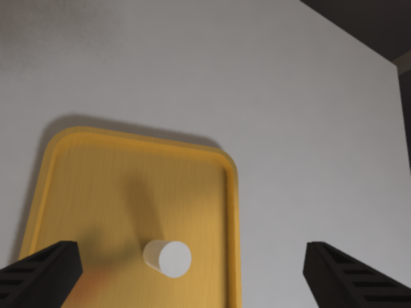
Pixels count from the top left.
Less than 30 cm from the camera: is that where the cylinder at (167,257) is? Yes or no?
Yes.
Work out how far the tray at (137,210) is from the cylinder at (167,257). (in cm)
Approx. 8.7 cm.
Does pixel (235,49) sit beyond the 20 cm mark from the camera? Yes or no?
Yes.
For pixel (388,79) and the tray at (137,210), which is farther from the camera?
Pixel (388,79).
